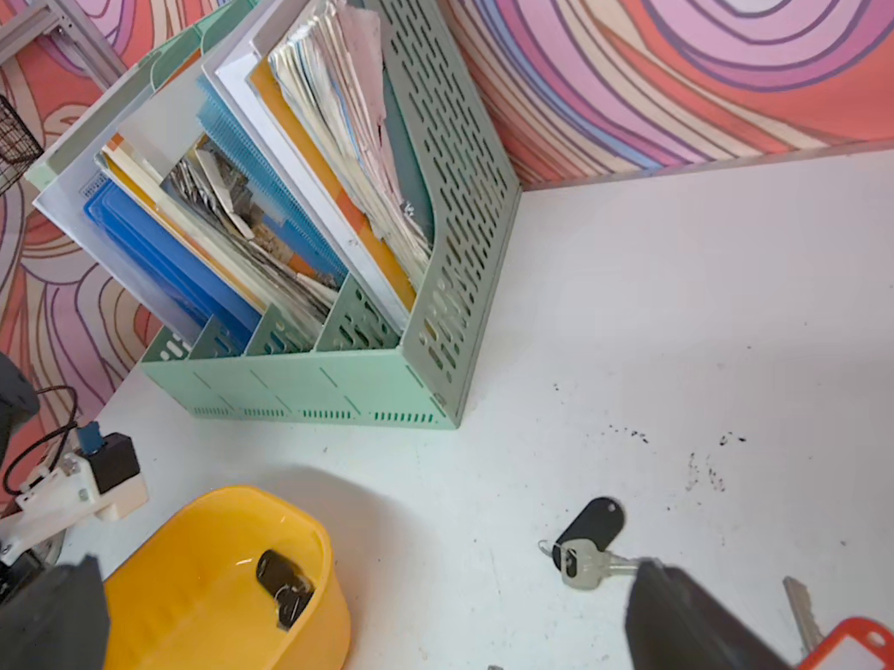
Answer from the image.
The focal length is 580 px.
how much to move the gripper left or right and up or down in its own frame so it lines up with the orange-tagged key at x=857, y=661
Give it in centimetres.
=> The sideways and vertical offset from the gripper's axis to the orange-tagged key at x=857, y=661 is 20.5 cm right and 15.9 cm down.
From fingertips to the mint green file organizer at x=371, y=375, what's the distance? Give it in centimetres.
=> The gap is 33.3 cm.
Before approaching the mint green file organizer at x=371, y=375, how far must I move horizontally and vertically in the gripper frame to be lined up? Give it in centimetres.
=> Move the gripper 0.6 cm left and 16.6 cm down.
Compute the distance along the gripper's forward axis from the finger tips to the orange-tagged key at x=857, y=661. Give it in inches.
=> About 3.5 in, forward only.
